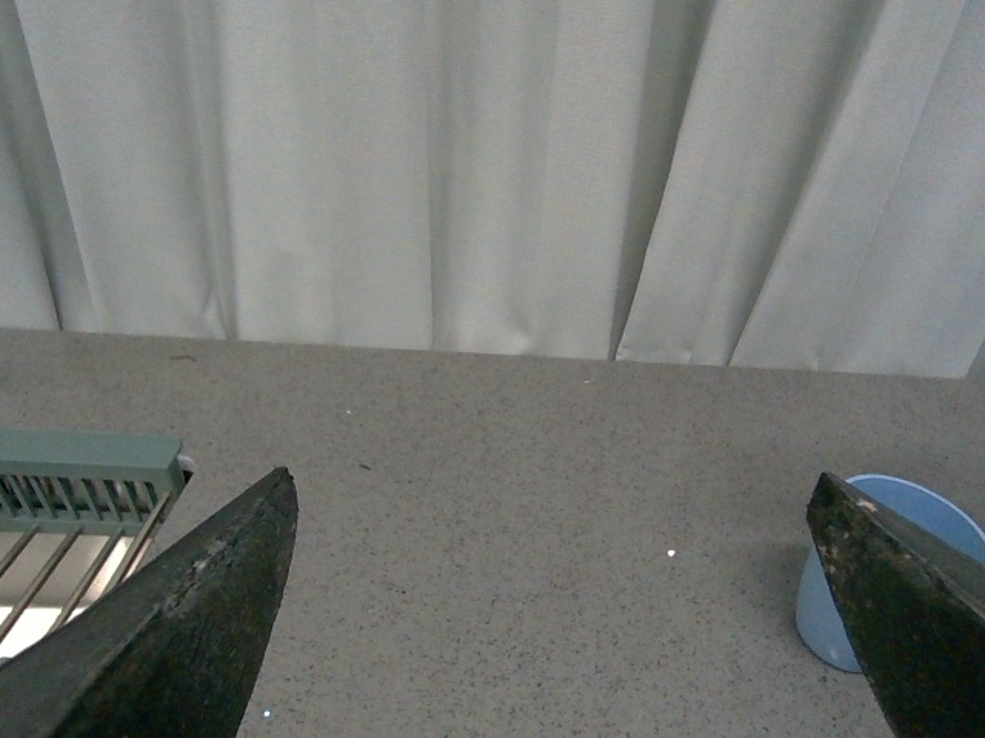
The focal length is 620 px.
end effector to the cup axial (m) ... 0.196
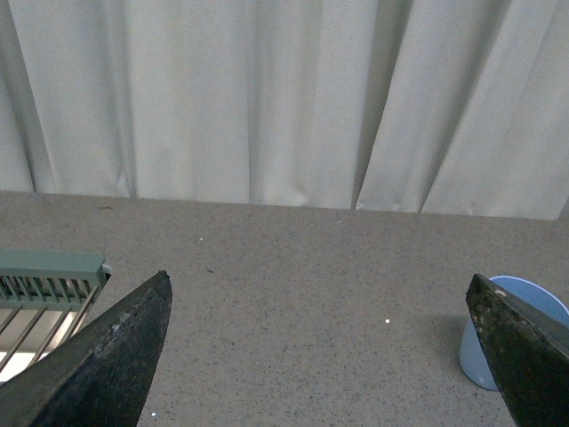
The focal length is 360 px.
end effector to the cup axial (m) ... 0.191
